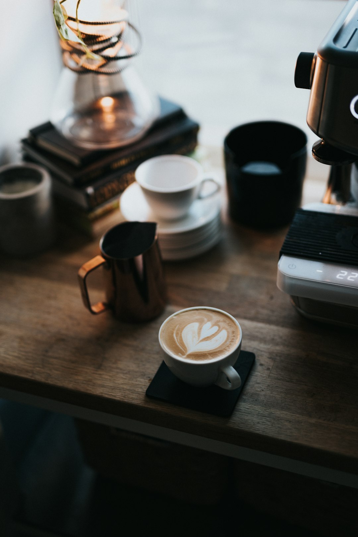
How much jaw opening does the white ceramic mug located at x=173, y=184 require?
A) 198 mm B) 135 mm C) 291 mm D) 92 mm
D)
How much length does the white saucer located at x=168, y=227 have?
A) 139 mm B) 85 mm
A)
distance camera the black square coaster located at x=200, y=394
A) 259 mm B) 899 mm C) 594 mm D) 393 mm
B)
